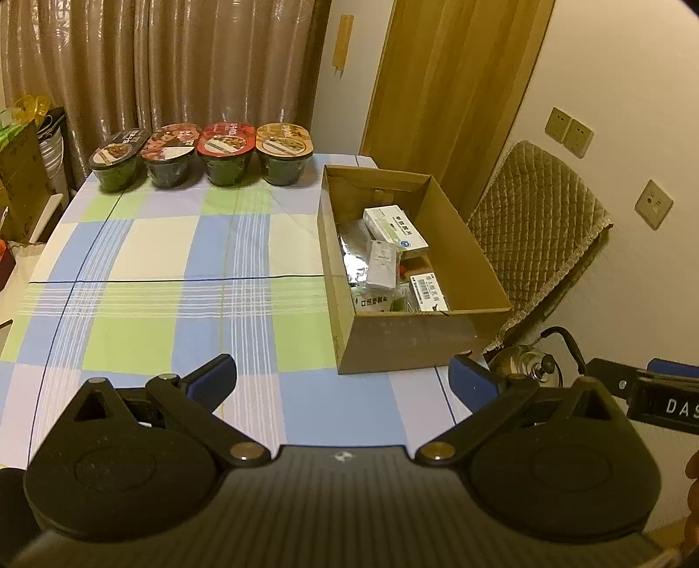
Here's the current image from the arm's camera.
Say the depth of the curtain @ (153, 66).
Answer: about 1.091 m
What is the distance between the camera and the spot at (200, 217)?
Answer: about 0.596 m
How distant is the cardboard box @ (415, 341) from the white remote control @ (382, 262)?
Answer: about 0.129 m
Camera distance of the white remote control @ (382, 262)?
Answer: about 0.460 m
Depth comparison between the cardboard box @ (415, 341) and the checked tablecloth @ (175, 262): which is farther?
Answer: the checked tablecloth
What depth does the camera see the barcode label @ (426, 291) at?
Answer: about 0.472 m
